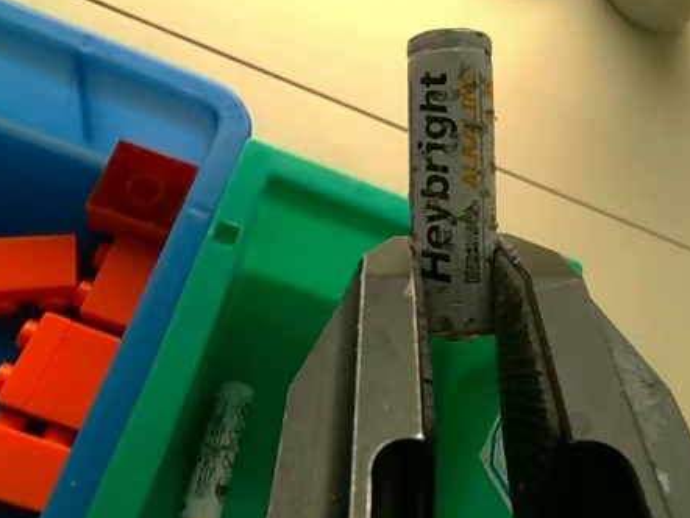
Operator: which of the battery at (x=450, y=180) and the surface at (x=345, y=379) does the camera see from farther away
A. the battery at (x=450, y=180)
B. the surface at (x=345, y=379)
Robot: A.
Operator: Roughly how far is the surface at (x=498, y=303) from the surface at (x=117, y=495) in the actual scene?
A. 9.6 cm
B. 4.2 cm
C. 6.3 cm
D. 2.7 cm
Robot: A.
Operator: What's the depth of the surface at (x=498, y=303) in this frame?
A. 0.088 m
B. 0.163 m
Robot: A.
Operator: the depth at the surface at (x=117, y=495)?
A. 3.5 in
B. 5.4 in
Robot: B.
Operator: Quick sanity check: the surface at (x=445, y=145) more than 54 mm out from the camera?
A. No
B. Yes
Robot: B.
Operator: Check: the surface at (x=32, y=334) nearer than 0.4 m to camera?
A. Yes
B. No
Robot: A.
